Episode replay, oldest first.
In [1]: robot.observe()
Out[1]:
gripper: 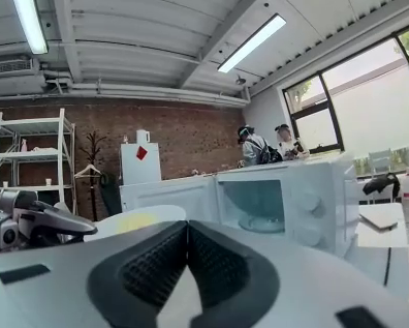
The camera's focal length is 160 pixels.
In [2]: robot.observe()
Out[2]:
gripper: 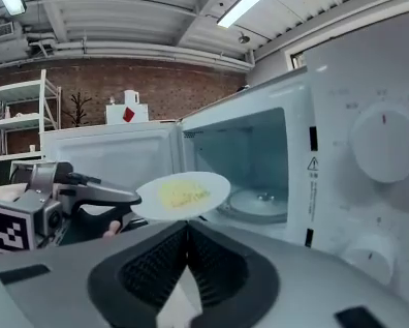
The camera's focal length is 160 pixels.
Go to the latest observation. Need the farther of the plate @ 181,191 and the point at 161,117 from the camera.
the point at 161,117
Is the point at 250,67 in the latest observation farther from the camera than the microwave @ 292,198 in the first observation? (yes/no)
yes
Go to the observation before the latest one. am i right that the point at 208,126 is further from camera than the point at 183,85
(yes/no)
yes
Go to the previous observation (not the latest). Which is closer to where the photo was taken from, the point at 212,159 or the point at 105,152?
the point at 105,152
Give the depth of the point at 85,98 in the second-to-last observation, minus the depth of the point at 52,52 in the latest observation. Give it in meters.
0.77 m
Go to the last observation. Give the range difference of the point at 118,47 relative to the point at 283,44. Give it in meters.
-0.61 m
